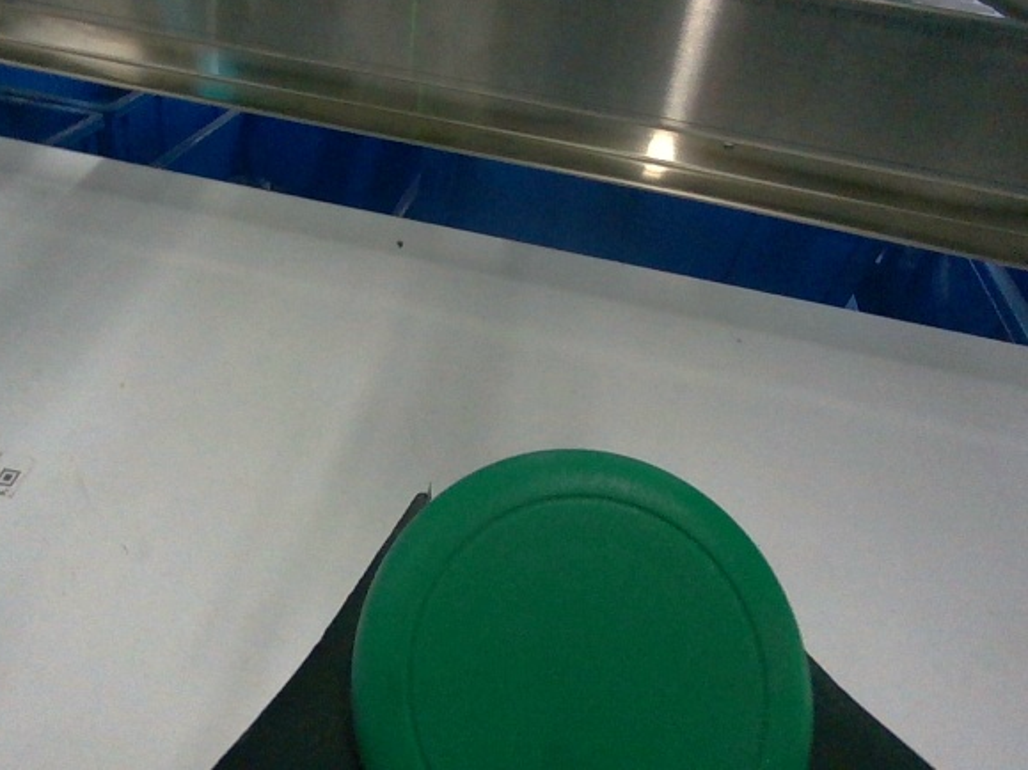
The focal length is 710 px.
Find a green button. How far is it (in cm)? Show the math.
Location: (583, 620)
Endpoints: (363, 609), (790, 609)
Size in pixels = 790 - 363 = 427 px
Physical size ~ 4.0 cm
Depth = focal length * physical size / size in pixels = 710 * 4.0 / 427 = 6.7 cm
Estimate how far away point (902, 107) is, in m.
0.302
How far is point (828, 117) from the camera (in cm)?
31.2
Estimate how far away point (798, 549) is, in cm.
31.8
